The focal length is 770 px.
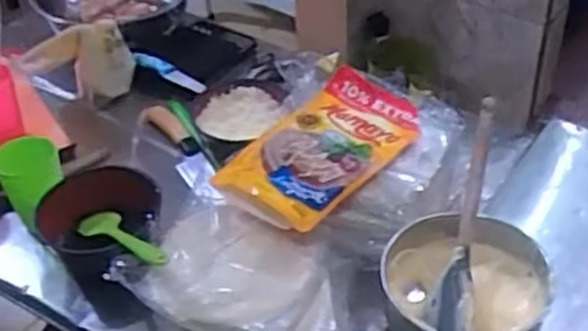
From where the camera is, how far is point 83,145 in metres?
1.143

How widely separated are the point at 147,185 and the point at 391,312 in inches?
13.30

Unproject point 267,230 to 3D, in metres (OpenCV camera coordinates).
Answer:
(-0.029, 0.073, 0.860)

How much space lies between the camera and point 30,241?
3.216 ft

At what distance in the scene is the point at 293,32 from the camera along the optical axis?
2347 millimetres

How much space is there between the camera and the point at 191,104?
1120 millimetres

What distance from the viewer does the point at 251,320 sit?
776 millimetres

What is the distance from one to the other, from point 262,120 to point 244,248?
10.32 inches

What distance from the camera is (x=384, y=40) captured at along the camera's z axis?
198.7 cm

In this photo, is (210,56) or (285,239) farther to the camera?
(210,56)

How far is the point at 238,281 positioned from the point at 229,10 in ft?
5.325

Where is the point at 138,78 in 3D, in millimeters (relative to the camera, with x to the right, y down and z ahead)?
(-234, -131, 1193)

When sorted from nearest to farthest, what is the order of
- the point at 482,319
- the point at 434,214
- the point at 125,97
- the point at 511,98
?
the point at 482,319 < the point at 434,214 < the point at 125,97 < the point at 511,98

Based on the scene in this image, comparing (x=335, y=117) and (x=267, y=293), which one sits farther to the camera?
(x=335, y=117)

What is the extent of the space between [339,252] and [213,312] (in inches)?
7.49

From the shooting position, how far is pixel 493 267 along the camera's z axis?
831 mm

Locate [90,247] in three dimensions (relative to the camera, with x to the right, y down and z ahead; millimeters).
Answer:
(-231, 94, 899)

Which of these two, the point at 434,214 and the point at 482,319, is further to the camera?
the point at 434,214

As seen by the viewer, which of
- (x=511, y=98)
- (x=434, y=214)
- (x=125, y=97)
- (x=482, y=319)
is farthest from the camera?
(x=511, y=98)

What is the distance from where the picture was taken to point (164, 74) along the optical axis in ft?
3.862

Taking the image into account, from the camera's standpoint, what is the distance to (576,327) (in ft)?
2.609

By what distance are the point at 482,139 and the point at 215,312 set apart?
0.348 metres

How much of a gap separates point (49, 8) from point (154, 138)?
11.94 inches
